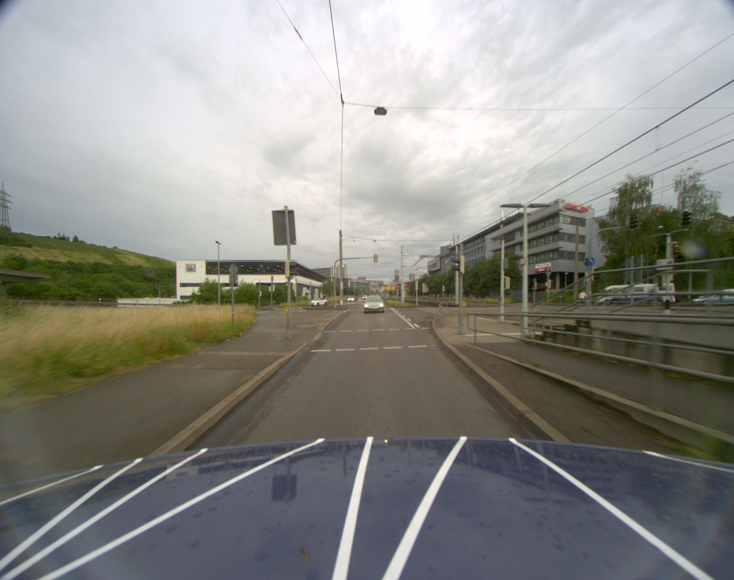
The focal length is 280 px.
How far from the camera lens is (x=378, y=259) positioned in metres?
35.3

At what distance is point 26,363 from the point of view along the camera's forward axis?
4705mm

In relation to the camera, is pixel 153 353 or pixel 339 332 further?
pixel 339 332

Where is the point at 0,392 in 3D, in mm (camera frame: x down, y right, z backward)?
(1409, -5032, -3821)

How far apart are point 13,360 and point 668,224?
192ft

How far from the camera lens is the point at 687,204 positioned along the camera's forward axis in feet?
120

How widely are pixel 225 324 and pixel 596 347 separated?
41.1 ft

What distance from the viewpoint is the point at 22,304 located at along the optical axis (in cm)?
1504

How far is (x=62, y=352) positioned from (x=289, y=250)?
19.9 feet

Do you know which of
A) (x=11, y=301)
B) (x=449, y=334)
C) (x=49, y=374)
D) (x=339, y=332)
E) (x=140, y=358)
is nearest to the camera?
(x=49, y=374)

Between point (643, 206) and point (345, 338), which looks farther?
point (643, 206)

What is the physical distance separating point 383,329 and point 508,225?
7239 centimetres

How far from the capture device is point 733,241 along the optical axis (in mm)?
39369

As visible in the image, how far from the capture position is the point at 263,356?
7574 millimetres

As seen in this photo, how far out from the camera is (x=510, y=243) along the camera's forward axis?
2751 inches

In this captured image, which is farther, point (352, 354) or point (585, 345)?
point (352, 354)

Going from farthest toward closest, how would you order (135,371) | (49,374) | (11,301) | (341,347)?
1. (11,301)
2. (341,347)
3. (135,371)
4. (49,374)

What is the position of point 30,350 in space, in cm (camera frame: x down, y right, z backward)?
(116, -646, -537)

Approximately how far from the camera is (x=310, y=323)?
51.1ft

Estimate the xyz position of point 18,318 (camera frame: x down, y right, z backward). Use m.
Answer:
(1.27, -15.56, -12.52)

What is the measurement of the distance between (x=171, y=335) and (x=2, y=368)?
9.78 ft

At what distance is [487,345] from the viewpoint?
8.21 metres

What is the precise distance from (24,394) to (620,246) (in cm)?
5983
